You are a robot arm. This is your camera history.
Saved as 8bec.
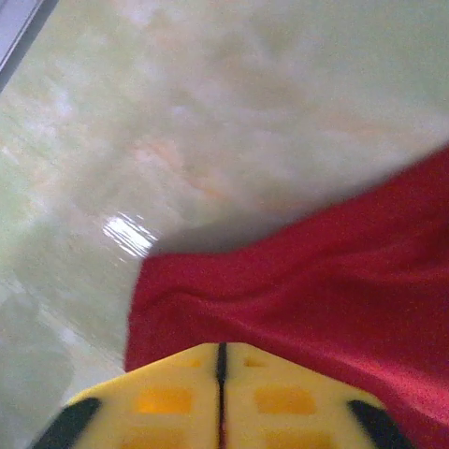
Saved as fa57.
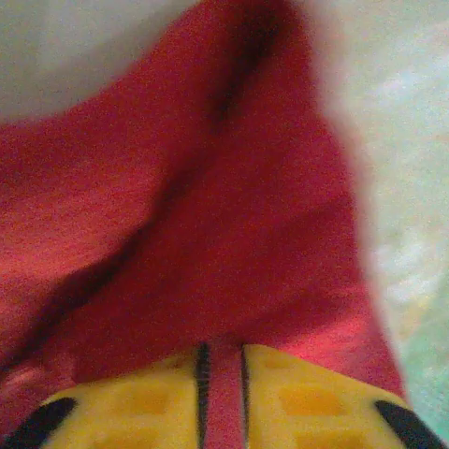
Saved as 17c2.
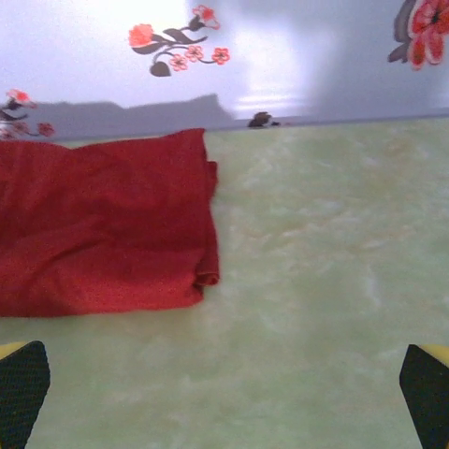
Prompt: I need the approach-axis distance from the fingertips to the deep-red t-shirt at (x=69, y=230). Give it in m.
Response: About 0.175 meters.

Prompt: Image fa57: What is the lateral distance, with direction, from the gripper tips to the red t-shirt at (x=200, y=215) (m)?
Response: 0.006 meters to the left.

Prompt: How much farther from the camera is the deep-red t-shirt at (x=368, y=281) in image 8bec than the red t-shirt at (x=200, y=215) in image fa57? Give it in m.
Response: 0.043 meters.

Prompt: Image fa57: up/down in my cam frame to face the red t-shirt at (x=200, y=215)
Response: Up.

